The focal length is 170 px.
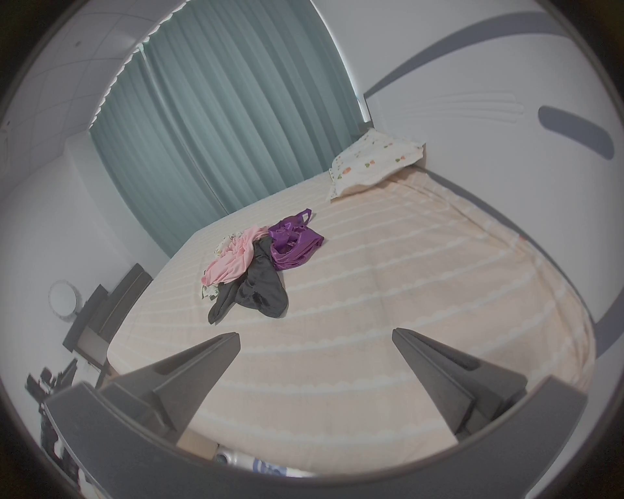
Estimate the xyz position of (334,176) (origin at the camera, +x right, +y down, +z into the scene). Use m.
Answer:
(0.120, -0.381, 0.828)

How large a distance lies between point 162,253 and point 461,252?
345.4 centimetres

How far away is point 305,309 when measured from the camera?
0.353 meters

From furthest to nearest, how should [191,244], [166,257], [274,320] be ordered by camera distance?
[166,257] → [191,244] → [274,320]

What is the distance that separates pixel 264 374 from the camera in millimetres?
267

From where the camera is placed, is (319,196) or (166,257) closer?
(319,196)

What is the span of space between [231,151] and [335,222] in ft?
4.914

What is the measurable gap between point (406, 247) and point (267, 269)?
36.8cm

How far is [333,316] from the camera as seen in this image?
315 mm

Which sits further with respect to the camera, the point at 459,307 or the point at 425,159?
the point at 425,159

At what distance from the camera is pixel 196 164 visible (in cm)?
147.0

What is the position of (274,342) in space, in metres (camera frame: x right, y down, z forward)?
(-0.076, 0.191, 0.316)

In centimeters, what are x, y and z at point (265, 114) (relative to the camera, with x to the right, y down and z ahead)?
(-40.9, -121.1, 122.8)

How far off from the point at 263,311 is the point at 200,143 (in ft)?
6.152

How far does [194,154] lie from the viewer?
1.414 meters

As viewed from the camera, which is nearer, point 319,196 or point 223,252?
point 223,252

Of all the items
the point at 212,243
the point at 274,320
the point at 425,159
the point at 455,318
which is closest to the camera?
the point at 455,318

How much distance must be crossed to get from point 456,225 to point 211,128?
197.8 cm

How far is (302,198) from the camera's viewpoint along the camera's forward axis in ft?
3.028

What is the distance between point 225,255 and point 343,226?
0.409m

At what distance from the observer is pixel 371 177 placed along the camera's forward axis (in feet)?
2.075

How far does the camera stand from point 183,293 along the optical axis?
2.145ft

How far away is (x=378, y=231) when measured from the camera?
453 mm
